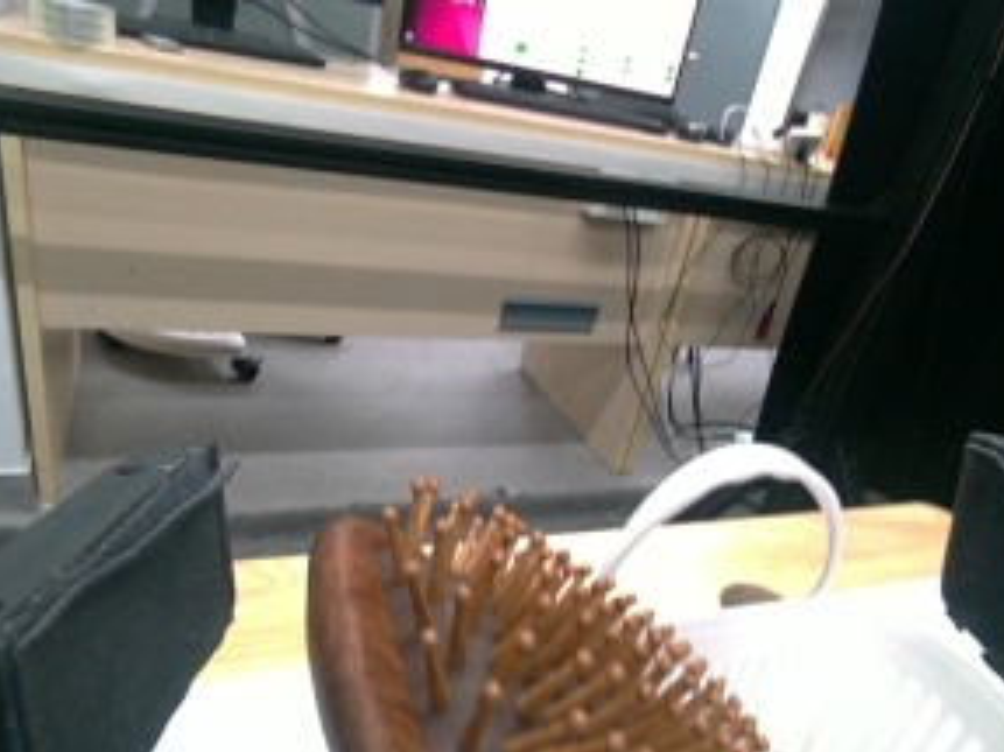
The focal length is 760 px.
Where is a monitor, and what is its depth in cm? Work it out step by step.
Pixel: (606, 43)
Endpoints: (400, 50), (683, 50)
Apparent size = 683 − 400 = 283 px
True size ≈ 60.7 cm
Distance = focal length × true size ÷ apparent size = 760 × 60.7 ÷ 283 = 163.0 cm
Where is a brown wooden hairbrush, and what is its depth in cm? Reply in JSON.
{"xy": [529, 718], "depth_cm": 11.4}
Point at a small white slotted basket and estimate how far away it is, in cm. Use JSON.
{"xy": [900, 736], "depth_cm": 24.9}
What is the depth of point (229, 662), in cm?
32.2
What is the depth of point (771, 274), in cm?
162.6
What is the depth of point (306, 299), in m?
1.327
